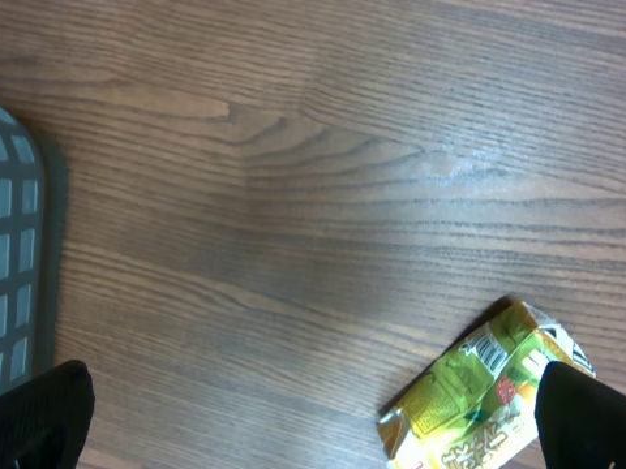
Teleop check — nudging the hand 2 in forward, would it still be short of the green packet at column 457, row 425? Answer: Yes.
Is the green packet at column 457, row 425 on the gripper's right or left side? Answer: Right.
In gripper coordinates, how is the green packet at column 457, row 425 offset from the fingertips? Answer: 3.6 in to the right, 5.7 in down, 4.3 in forward.
